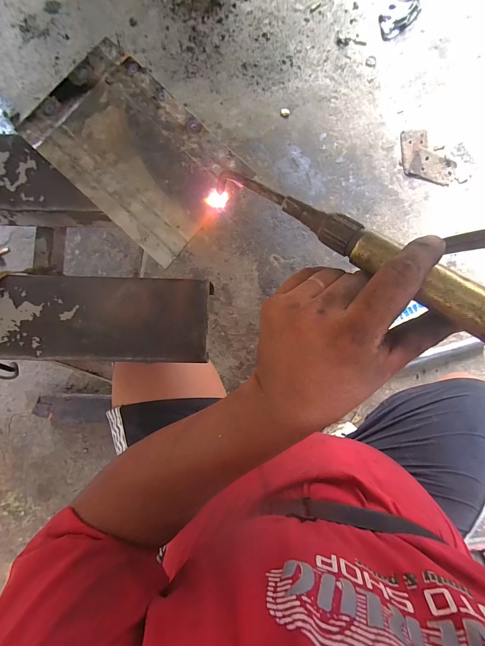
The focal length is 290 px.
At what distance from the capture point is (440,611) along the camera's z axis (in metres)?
0.197

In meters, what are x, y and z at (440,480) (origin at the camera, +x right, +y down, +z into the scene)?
(0.305, 0.242, 0.450)

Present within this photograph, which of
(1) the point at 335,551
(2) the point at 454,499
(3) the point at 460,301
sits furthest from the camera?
(2) the point at 454,499

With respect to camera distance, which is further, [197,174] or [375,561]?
[197,174]

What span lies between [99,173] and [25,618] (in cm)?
39.8

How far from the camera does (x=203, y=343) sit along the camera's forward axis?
33.7cm

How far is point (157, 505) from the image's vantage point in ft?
0.778

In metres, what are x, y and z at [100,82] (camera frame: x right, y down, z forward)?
(-0.174, -0.295, 0.358)

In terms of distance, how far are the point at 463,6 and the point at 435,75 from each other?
0.731 ft

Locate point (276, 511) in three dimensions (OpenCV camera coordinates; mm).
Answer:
(33, 187, 288)

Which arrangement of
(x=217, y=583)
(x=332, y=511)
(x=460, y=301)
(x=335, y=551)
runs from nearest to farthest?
(x=460, y=301) < (x=217, y=583) < (x=335, y=551) < (x=332, y=511)

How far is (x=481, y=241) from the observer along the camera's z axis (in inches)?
15.24

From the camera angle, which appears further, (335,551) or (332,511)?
(332,511)

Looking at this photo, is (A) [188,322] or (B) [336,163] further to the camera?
(B) [336,163]

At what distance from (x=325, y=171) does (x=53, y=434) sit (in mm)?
1073

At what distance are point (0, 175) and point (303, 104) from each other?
846mm

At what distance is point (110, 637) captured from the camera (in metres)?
0.172

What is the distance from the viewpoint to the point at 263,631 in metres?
0.166

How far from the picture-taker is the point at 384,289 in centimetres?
16.2

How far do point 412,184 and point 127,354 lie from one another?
36.15 inches

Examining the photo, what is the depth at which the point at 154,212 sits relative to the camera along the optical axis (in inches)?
13.49

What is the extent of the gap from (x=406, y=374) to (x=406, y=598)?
2.353 feet

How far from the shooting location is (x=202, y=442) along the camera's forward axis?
234 millimetres
